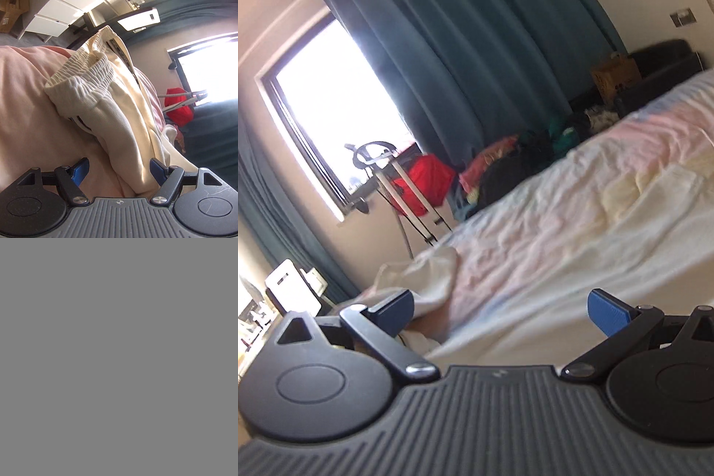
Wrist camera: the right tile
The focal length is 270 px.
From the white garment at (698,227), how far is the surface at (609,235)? 14 cm.
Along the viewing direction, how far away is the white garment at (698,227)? 26 cm.
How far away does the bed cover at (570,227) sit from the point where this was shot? 46 cm.
